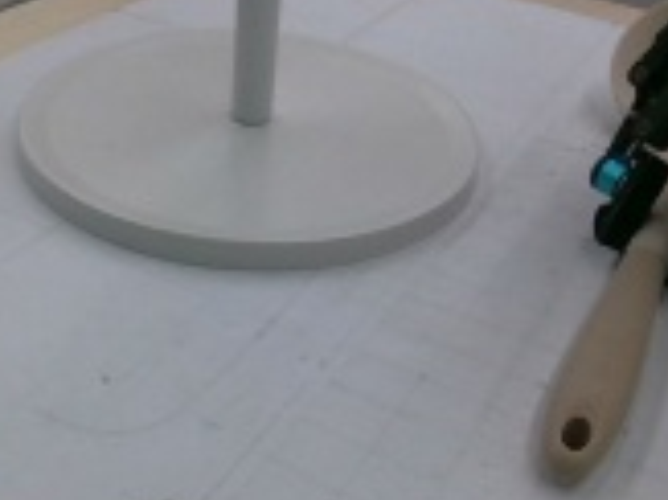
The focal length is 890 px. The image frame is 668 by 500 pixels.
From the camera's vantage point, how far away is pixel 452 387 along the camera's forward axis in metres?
0.297

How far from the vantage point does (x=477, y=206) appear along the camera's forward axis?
1.305 ft

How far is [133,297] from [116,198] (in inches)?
1.98

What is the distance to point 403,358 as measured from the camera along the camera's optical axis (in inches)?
12.11

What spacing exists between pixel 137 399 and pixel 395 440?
3.23 inches

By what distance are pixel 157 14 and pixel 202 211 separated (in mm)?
249

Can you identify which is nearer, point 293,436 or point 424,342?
point 293,436

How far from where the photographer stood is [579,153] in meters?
0.452

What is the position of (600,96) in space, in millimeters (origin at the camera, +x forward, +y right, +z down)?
(518, 150, -86)

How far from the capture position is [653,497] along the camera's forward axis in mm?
266

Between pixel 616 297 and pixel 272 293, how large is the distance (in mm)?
125

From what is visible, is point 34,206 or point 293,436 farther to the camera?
point 34,206

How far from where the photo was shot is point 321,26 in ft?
1.846

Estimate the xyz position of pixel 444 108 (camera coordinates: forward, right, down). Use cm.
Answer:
(44.8, 5.4, -6.9)

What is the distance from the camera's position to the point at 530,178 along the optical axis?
1.393ft

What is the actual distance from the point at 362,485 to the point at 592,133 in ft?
0.924

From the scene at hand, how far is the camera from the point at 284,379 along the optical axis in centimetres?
29.2

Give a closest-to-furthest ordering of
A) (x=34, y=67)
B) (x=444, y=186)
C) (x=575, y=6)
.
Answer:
(x=444, y=186), (x=34, y=67), (x=575, y=6)

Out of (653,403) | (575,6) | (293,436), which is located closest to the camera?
(293,436)

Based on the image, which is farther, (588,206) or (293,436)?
(588,206)

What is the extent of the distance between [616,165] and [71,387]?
22.9 cm

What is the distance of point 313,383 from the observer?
292 mm

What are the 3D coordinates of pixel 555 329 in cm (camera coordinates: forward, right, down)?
(33.0, 8.1, 3.0)
